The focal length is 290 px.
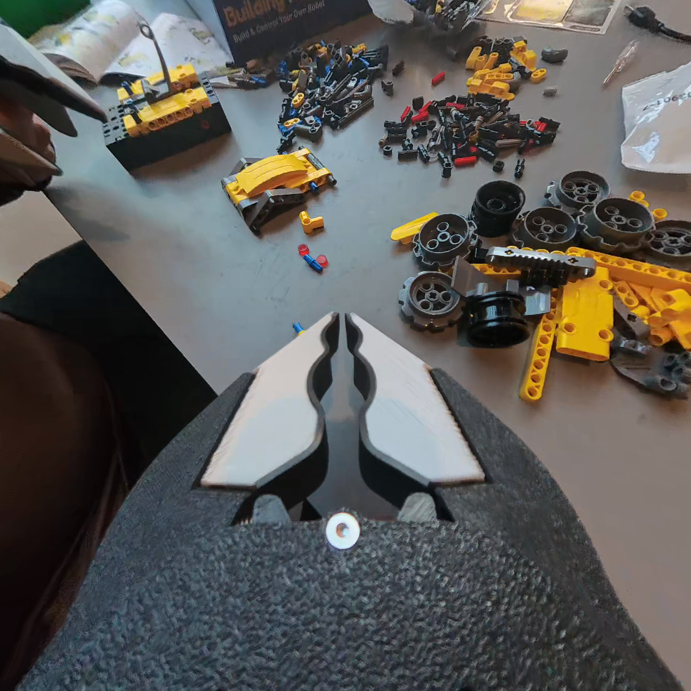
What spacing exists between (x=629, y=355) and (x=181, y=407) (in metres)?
0.338

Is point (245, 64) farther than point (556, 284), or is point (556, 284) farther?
point (245, 64)

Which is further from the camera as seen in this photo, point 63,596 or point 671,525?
point 63,596

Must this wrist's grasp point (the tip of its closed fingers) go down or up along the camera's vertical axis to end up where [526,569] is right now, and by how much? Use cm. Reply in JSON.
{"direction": "down", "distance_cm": 5.0}

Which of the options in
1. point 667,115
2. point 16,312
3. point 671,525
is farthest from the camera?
point 16,312

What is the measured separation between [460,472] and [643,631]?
0.139 metres

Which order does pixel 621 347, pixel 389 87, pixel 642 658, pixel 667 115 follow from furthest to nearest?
pixel 389 87
pixel 667 115
pixel 621 347
pixel 642 658

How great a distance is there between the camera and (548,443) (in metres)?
0.148

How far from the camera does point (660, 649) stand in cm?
11.5

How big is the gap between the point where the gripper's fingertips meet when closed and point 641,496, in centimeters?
16.3

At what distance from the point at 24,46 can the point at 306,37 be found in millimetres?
279

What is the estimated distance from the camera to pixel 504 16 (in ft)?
1.008

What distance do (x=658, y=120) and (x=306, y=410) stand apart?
31.2 centimetres

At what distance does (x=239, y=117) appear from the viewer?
0.287 meters

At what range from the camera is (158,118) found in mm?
243

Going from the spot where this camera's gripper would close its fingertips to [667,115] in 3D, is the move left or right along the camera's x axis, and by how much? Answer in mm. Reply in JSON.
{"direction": "right", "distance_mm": 222}

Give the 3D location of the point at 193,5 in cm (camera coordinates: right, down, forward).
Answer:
(-18.8, -42.3, 36.0)

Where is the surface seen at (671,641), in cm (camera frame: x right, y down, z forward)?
(13.0, 11.8, 11.6)

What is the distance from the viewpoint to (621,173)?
0.210m

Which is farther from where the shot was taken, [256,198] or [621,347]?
[256,198]

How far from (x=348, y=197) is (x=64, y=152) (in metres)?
0.303

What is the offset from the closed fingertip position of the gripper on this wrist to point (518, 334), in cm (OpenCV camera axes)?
(9.5, 0.8, 0.5)

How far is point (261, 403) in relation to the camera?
0.274 feet

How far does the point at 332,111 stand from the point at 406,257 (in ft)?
0.585

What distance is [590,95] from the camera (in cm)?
24.5

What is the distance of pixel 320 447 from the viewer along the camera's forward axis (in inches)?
2.84

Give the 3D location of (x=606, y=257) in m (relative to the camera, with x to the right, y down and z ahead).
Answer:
(0.152, -0.051, 0.168)
